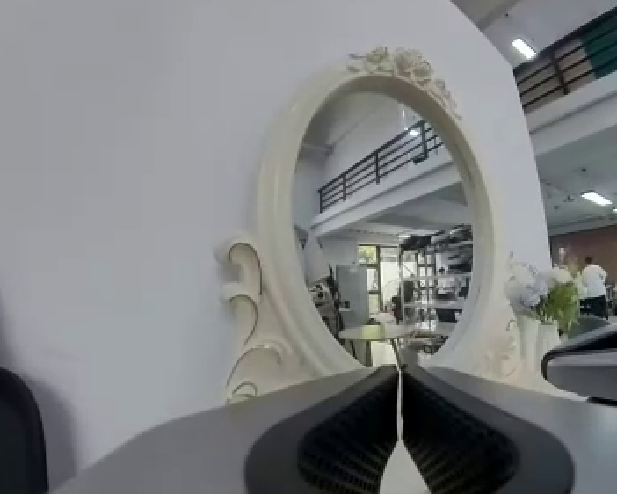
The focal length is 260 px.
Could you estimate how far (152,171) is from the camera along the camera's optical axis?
1.088 ft

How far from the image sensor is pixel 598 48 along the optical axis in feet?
4.11

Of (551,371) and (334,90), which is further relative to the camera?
(334,90)

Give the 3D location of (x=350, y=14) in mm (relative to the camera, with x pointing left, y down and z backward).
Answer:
(-57, -512, -467)

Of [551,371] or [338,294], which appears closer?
[551,371]

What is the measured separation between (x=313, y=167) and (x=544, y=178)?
4.53 metres

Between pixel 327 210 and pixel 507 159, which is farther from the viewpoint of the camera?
pixel 507 159

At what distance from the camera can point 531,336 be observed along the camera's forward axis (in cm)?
51.5

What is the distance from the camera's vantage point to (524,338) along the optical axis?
51.2 centimetres

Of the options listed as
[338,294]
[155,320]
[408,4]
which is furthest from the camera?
[408,4]

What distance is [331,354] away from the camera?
0.35 metres

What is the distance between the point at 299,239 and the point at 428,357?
33.5 centimetres

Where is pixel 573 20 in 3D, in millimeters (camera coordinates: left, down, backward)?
(-3730, -3587, -1838)

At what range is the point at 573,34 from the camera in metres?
1.49

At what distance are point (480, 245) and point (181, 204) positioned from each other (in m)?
0.59

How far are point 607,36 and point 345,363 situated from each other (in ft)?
12.89

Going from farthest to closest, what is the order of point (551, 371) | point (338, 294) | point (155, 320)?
point (338, 294)
point (155, 320)
point (551, 371)

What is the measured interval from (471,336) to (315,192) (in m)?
0.43

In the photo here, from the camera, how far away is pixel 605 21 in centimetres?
107.6

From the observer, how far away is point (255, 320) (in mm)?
344

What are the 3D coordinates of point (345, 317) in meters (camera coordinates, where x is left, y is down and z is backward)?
(-0.053, 0.109, -0.402)

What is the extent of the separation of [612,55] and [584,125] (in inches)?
37.45

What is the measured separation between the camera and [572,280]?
43.4 centimetres
